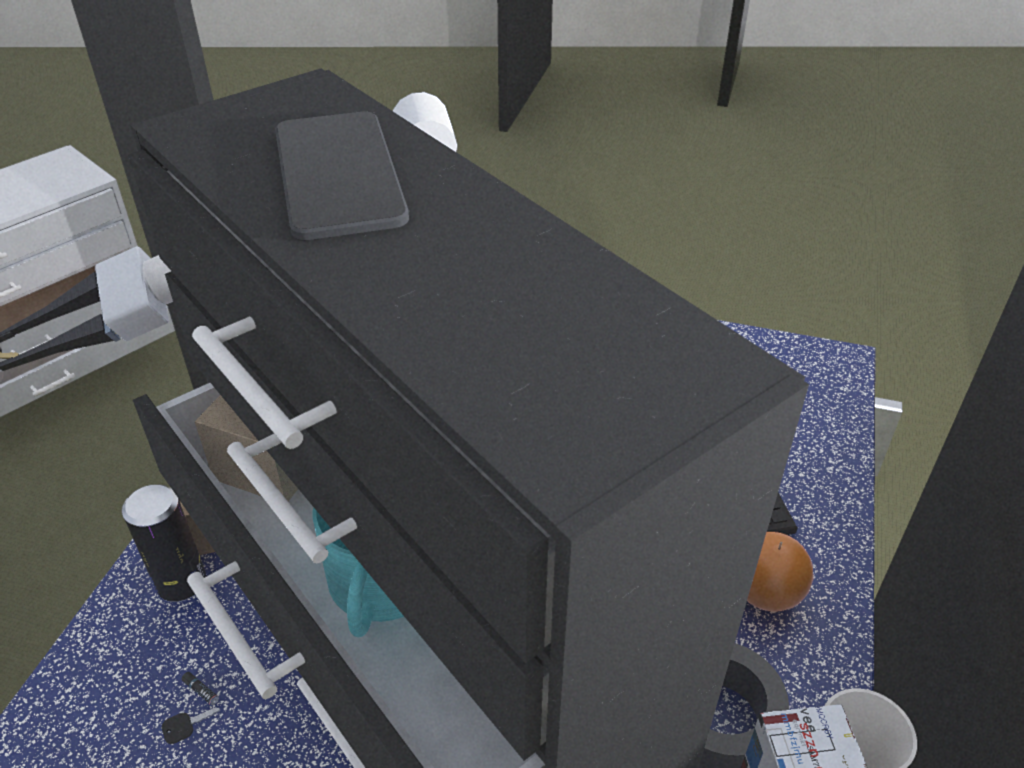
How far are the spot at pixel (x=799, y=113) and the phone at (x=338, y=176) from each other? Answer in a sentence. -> The 3D distance between the spot at pixel (x=799, y=113) and the phone at (x=338, y=176) comes to 348.0 centimeters.
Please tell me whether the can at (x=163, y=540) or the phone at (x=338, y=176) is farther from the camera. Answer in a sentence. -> Depth comparison of the can at (x=163, y=540) and the phone at (x=338, y=176): the farther is the can.
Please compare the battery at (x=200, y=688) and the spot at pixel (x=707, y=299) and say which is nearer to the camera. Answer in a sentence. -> When the battery at (x=200, y=688) and the spot at pixel (x=707, y=299) are compared by distance to the camera, the closer is the battery at (x=200, y=688).
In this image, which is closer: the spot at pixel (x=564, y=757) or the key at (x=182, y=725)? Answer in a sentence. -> Out of the spot at pixel (x=564, y=757) and the key at (x=182, y=725), closest to the camera is the spot at pixel (x=564, y=757).
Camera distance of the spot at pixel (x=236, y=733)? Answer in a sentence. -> The camera is separated from the spot at pixel (x=236, y=733) by 87.3 centimeters.
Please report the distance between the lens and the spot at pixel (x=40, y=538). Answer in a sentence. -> From the lens, the spot at pixel (x=40, y=538) is about 211.6 centimeters away.
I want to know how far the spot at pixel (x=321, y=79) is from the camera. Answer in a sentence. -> The spot at pixel (x=321, y=79) is at a depth of 71.7 centimeters.
